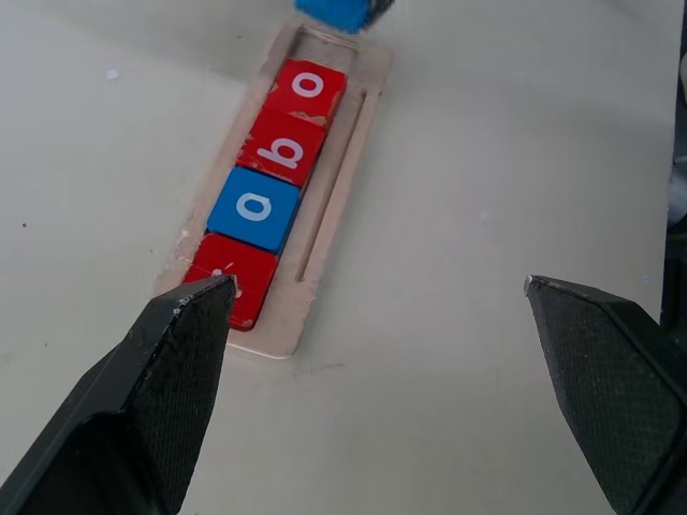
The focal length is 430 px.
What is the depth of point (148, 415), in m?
0.061
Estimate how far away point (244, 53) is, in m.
0.207
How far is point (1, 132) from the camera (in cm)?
17.7
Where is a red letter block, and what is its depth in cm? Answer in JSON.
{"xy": [308, 90], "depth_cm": 20.1}
